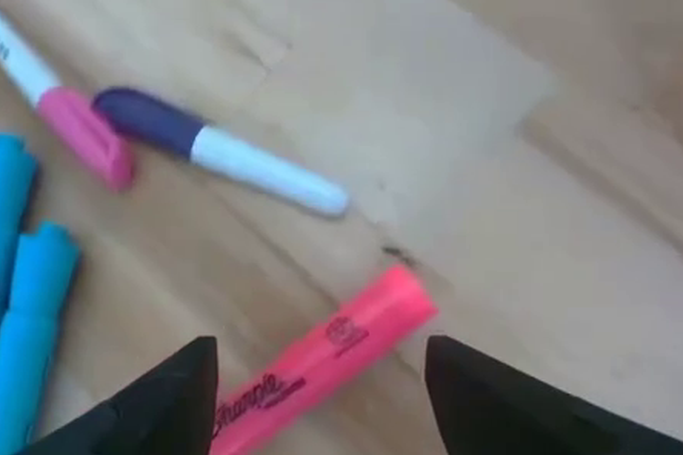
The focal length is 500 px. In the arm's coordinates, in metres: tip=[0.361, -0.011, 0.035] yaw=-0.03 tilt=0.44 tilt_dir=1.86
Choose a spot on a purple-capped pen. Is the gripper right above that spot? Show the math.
Purple-capped pen: at (219, 145)
Going straight down, the gripper lands at: (328, 337)
Offset right in the picture ≈ -0.034 m
Offset up in the picture ≈ 0.059 m
Picture right, in the arm's axes = (cos(yaw), sin(yaw)) = (cos(-0.03), sin(-0.03)) = (1.000, -0.030)
Picture up, in the arm's axes = (-sin(yaw), cos(yaw)) = (0.030, 1.000)
Move = offset right × picture right + offset up × picture up = -0.034 × (1.000, -0.030) + 0.059 × (0.030, 1.000) = (-0.032, 0.060) m
Goal = tip + move = (0.361, -0.011) + (-0.032, 0.060) = (0.329, 0.049) m
Length of the move = √((-0.032)² + 0.060²) = 0.068 m
Lined up (within 0.02 m)? 0.068 ≥ 0.02, so no
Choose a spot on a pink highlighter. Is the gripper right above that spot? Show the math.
Pink highlighter: at (309, 371)
Going straight down, the gripper lands at: (328, 337)
Offset right in the picture ≈ -0.006 m
Offset up in the picture ≈ -0.009 m
Picture right, in the arm's axes = (cos(yaw), sin(yaw)) = (cos(-0.03), sin(-0.03)) = (1.000, -0.030)
Picture up, in the arm's axes = (-sin(yaw), cos(yaw)) = (0.030, 1.000)
Move = offset right × picture right + offset up × picture up = -0.006 × (1.000, -0.030) + (-0.009) × (0.030, 1.000) = (-0.006, -0.009) m
Goal = tip + move = (0.361, -0.011) + (-0.006, -0.009) = (0.355, -0.020) m
Length of the move = √((-0.006)² + (-0.009)²) = 0.011 m
Lined up (within 0.02 m)? 0.011 < 0.02, so yes
